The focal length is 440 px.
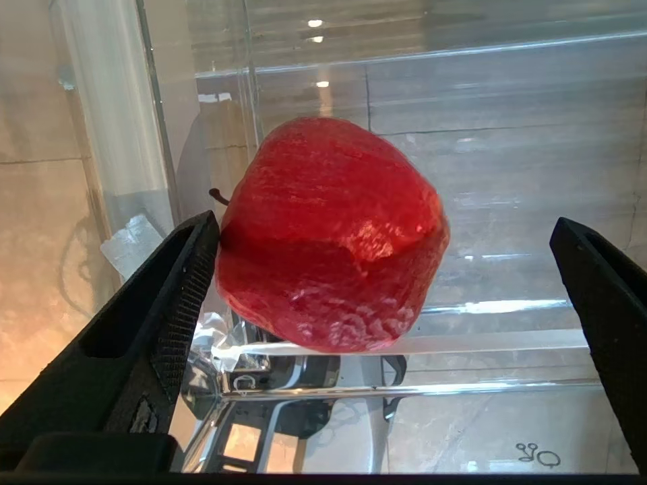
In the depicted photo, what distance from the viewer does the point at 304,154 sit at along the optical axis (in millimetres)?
124

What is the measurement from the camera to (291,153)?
126mm

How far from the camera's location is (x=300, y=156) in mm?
124

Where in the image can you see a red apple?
(330, 235)

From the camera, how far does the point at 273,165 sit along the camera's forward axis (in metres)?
0.125
